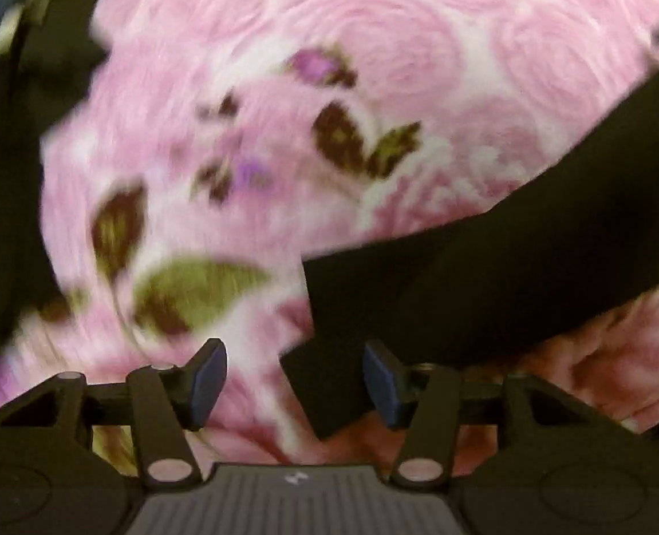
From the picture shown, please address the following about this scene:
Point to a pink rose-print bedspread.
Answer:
(418,68)

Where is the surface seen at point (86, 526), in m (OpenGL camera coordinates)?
(-0.032, -0.036, -0.043)

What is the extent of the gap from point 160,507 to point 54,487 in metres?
0.02

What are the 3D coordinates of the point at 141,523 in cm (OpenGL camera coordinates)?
(-2.6, -3.6, -4.7)

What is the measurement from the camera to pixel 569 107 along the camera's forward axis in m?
0.23

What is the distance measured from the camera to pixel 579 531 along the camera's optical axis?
44 millimetres

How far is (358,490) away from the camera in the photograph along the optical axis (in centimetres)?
6.0

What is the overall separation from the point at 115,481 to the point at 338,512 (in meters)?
0.03

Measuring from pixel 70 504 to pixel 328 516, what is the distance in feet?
0.12

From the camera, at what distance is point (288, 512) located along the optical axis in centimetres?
5.4

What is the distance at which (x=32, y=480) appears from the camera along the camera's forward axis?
0.157 ft

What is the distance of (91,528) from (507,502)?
0.193ft

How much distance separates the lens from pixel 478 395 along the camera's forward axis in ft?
0.30

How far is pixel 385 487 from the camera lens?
2.38 inches

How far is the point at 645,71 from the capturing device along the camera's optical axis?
9.82 inches
